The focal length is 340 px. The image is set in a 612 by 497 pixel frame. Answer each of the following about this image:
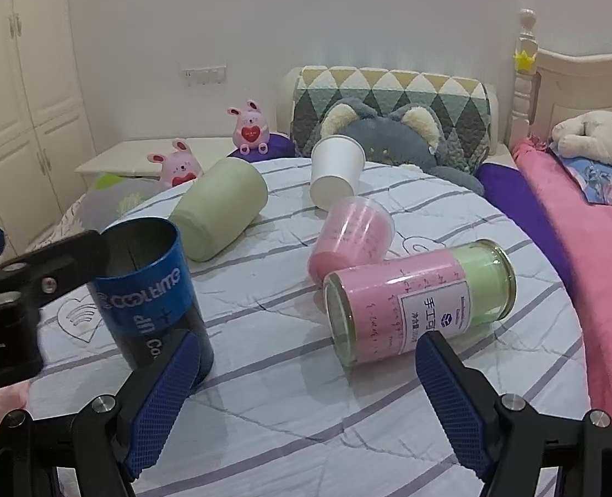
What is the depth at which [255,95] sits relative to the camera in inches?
51.97

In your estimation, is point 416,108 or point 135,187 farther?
point 135,187

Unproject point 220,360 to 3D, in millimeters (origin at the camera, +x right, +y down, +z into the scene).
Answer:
(-63, 83, 238)

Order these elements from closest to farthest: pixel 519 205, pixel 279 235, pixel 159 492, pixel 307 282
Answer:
pixel 159 492 < pixel 307 282 < pixel 279 235 < pixel 519 205

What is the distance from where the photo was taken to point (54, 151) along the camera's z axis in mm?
1504

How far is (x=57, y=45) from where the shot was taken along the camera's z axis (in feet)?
4.223

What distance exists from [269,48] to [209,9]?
1.113 feet

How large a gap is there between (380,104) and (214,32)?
80.0cm

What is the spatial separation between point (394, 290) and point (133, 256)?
17.1 cm

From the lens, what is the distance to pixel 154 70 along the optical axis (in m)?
1.376

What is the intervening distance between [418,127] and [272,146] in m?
0.447

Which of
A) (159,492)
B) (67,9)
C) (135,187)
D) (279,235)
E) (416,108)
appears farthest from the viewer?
(67,9)

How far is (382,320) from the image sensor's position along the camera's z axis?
0.644 feet

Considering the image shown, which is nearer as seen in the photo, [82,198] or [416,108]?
[416,108]

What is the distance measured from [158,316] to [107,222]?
1129 mm

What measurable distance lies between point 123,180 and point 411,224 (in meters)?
1.199

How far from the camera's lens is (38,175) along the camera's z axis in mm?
1429

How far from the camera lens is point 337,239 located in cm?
27.2

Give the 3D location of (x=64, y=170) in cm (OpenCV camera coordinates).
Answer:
(-143.3, -46.2, 160.1)

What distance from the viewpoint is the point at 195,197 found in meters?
0.323

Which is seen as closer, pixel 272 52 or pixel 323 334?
pixel 323 334

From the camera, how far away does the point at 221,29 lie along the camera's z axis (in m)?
1.173

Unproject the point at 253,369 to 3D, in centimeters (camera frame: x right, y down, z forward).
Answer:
(-3.8, 8.6, 23.1)
